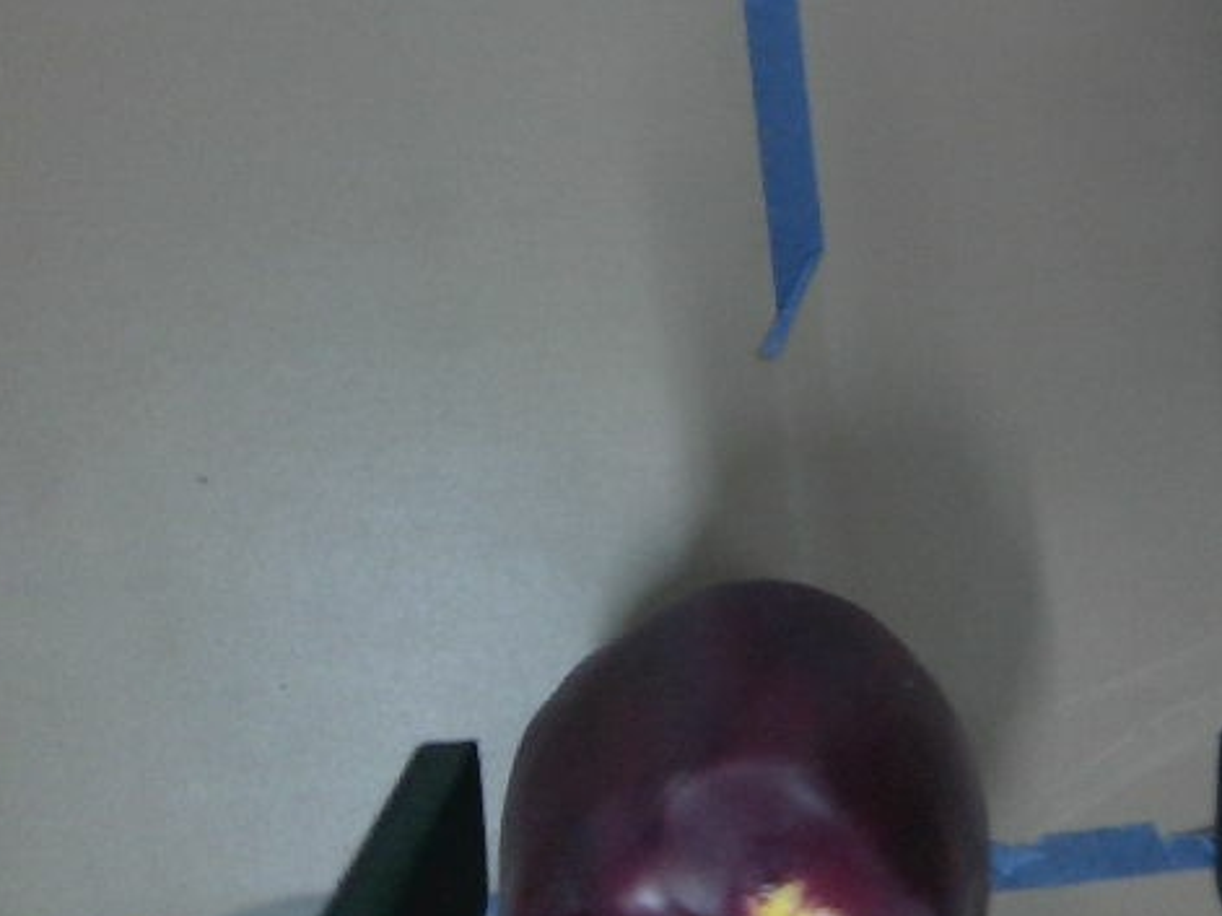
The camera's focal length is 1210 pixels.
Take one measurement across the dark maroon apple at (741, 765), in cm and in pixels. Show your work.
Actual span ≈ 6.8 cm
Edge pixels: (515, 765), (971, 765)
Span in the image = 971 - 515 = 456 px
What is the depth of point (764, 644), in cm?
17.4
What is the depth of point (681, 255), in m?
0.222
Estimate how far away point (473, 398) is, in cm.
22.3
